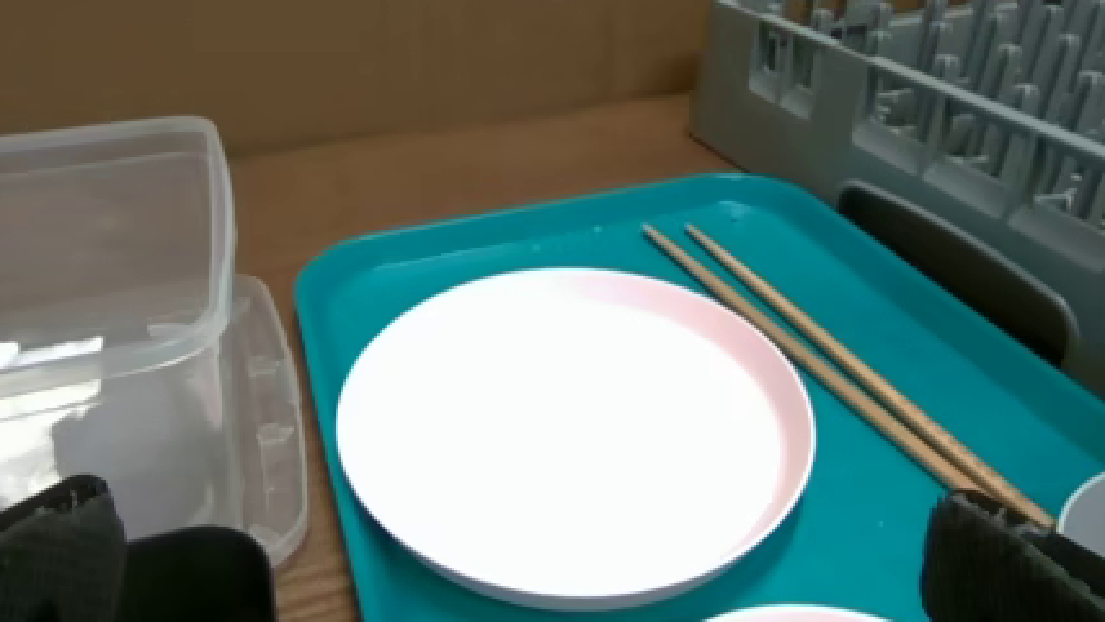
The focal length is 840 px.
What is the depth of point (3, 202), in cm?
36.4
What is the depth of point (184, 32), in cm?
54.6
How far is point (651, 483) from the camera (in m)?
0.319
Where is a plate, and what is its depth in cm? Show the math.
Position in the image: (577, 424)
Edge pixels: (336, 440), (814, 440)
Apparent span = 814 − 336 = 478 px
Physical span ≈ 18.1 cm
Distance = focal length × physical span / apparent span = 840 × 18.1 / 478 = 31.8 cm
